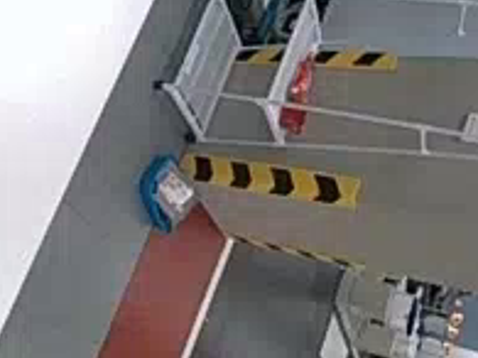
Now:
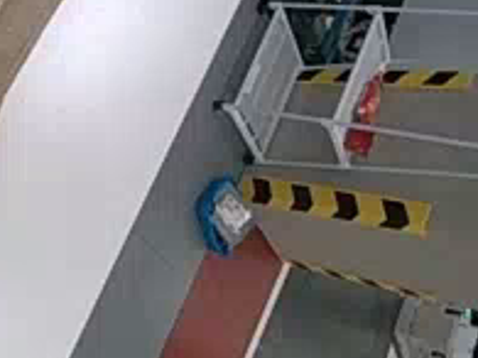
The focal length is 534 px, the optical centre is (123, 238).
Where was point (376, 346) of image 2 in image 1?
[318, 316]
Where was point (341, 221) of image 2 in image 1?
[278, 197]
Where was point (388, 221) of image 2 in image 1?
[321, 196]
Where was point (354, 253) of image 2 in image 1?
[292, 227]
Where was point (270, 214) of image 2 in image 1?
[212, 191]
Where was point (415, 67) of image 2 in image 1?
[345, 48]
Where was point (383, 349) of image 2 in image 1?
[325, 318]
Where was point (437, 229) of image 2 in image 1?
[366, 202]
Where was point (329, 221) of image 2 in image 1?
[267, 197]
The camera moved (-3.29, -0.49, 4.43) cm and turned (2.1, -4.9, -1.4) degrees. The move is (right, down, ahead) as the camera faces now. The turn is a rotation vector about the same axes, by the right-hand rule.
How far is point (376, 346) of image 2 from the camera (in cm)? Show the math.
In image 1: (318, 316)
Lens distortion: small
With the camera's turn undone = (318, 316) rotated by (-2.1, 4.9, 1.4) degrees = (371, 345)
Disparity in x = 371 - 376 = -5 px, too small to triangulate
Depth by eye ≈ 537.7 cm
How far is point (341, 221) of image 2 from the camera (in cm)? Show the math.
In image 1: (278, 197)
Lens distortion: small
With the camera's turn undone = (278, 197) rotated by (-2.1, 4.9, 1.4) degrees = (329, 220)
Disparity in x = 329 - 341 = -12 px
Pixels from centre = 329 - 123 = 206 px
Depth = (focal length * move right - pixels from centre * move ahead) / disparity = (534 * (-3.29) - 206 * 4.43) / (-12) = (-1756.86 - 912.58) / (-12) = -2669.44 / (-12) = 222.5 cm
